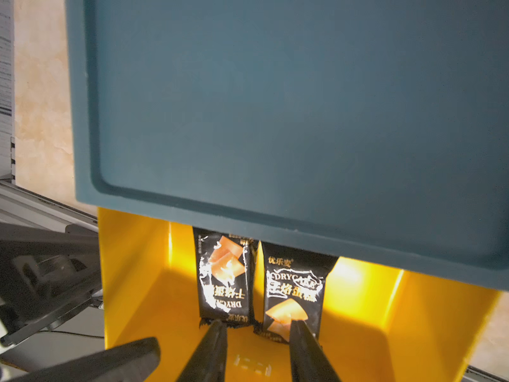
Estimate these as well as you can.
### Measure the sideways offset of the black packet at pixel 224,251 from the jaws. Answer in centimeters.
3.1 centimeters to the left.

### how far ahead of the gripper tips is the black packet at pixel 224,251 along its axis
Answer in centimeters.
5.9 centimeters.

